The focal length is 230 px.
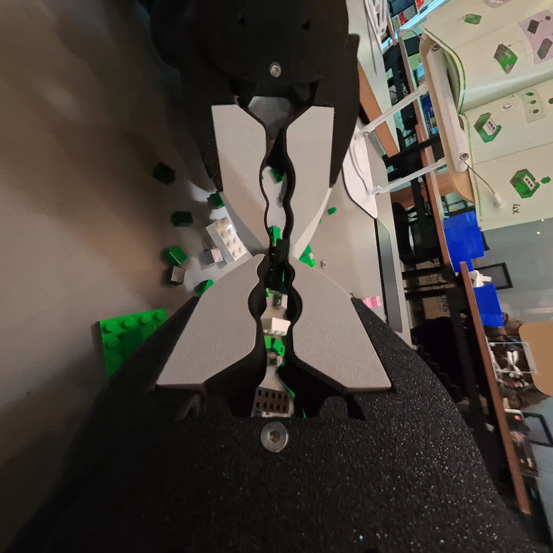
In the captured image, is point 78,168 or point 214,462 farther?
point 78,168

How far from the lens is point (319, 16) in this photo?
109 millimetres

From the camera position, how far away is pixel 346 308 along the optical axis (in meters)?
0.09

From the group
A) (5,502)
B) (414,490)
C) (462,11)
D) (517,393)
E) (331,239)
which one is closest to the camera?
(414,490)

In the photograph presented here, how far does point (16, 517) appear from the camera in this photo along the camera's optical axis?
8.6cm

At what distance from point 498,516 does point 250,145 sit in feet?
0.49

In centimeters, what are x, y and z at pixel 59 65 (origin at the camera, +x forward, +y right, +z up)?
(12.3, -11.5, 11.1)

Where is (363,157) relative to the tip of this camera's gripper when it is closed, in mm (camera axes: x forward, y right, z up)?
(357, 187, 246)

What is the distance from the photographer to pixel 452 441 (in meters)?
0.05

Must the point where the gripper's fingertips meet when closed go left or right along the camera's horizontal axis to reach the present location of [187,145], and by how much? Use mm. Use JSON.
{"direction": "left", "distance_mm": 67}

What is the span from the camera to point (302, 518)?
3.9 cm

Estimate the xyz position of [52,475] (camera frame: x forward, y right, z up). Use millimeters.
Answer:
(94, -91, -81)

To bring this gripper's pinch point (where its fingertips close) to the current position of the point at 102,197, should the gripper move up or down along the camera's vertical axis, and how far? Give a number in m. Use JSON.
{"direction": "up", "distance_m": 0.033}

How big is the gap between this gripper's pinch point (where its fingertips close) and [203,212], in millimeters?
75

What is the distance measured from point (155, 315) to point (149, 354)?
68mm

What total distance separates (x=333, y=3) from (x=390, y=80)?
3.35 meters

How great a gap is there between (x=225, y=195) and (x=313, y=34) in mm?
86

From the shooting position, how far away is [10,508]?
0.279 feet

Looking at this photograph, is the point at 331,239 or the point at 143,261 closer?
the point at 143,261

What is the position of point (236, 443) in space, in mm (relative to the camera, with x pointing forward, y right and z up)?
(48, -8, -35)

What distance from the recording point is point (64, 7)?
0.13 metres

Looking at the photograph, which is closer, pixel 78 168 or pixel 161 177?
pixel 78 168

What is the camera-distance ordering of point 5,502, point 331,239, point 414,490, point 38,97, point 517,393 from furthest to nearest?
point 517,393 → point 331,239 → point 38,97 → point 5,502 → point 414,490

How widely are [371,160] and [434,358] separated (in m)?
1.38

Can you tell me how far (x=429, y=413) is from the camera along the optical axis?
2.26 inches

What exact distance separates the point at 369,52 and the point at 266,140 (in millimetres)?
780

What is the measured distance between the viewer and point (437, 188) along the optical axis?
186.5 centimetres
